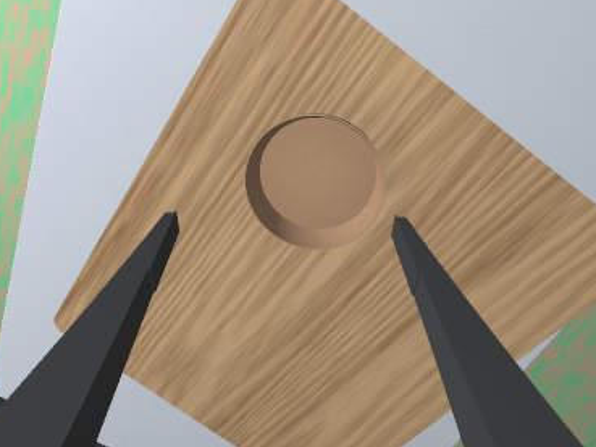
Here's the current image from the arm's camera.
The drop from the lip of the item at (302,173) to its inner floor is 1.1 inches.
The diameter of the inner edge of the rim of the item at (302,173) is 4.3 inches.
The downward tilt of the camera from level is 64 degrees.
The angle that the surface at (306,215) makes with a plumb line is 90 degrees.
